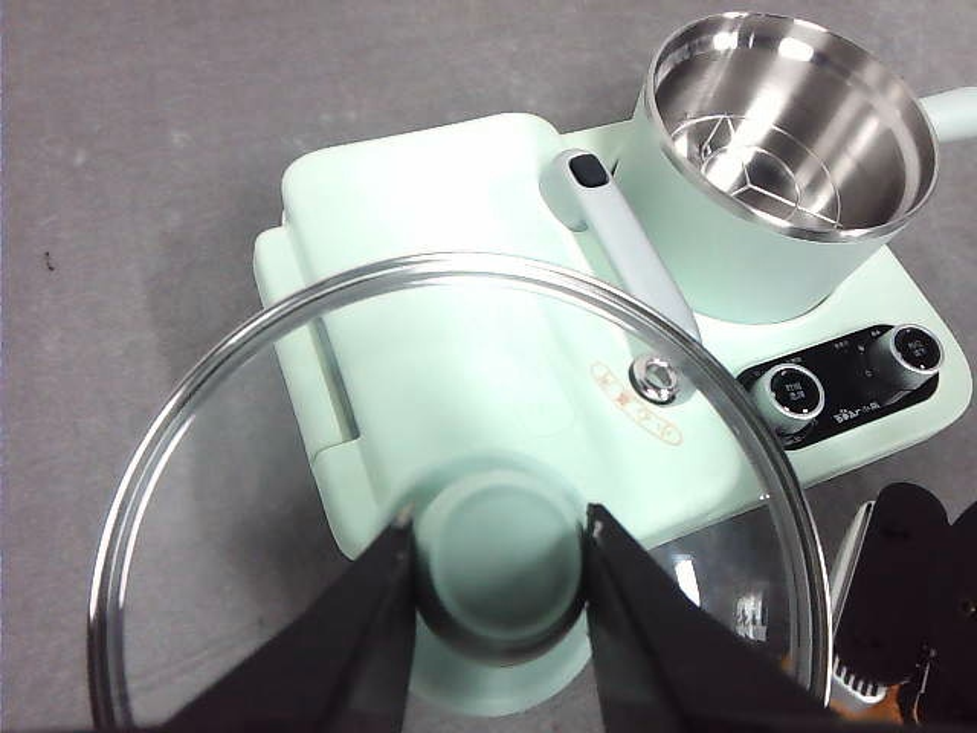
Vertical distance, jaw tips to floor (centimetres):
25.8
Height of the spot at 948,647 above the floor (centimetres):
15.1
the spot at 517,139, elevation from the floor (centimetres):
8.7
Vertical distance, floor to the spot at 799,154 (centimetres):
8.7
